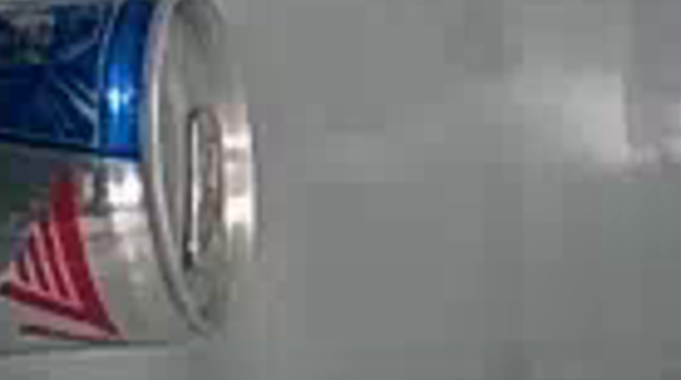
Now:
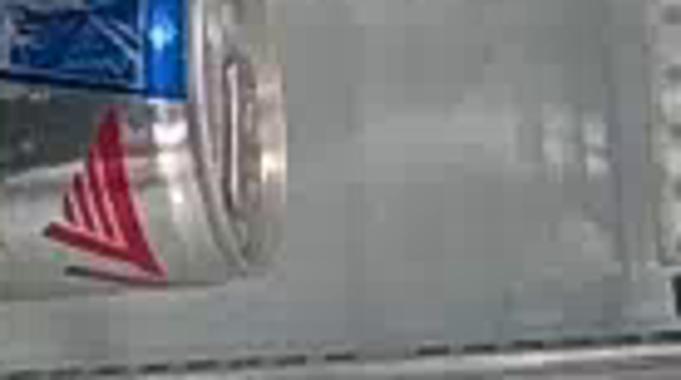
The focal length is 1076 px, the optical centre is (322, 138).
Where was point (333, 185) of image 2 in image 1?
[469, 213]
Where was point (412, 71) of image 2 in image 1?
[576, 83]
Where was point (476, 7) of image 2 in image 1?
[653, 8]
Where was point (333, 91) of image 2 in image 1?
[483, 106]
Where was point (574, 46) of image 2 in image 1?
out of view
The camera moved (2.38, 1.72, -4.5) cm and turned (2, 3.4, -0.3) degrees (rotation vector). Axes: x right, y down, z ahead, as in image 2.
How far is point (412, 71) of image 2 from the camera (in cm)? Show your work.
Same point in image 1: (576, 83)
Lens distortion: small
Corrected for the turn = (576, 83) rotated by (-2, -3.4, 0.3) degrees = (509, 122)
Shift in x = 509 - 412 = 97 px
Pixels from centre = 509 - 322 = 187 px
Depth = (focal length * move right - pixels from centre * move ahead) / shift = (1076 * 2.38 - 187 * (-4.5)) / 97 = (2560.88 - (-841.5)) / 97 = 3402.38 / 97 = 35.1 cm
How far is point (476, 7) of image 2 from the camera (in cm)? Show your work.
Same point in image 1: (653, 8)
Lens distortion: small
Corrected for the turn = (653, 8) rotated by (-2, -3.4, 0.3) degrees = (584, 49)
Shift in x = 584 - 476 = 108 px
Pixels from centre = 584 - 322 = 262 px
Depth = (focal length * move right - pixels from centre * move ahead) / shift = (1076 * 2.38 - 262 * (-4.5)) / 108 = (2560.88 - (-1179)) / 108 = 3739.88 / 108 = 34.6 cm
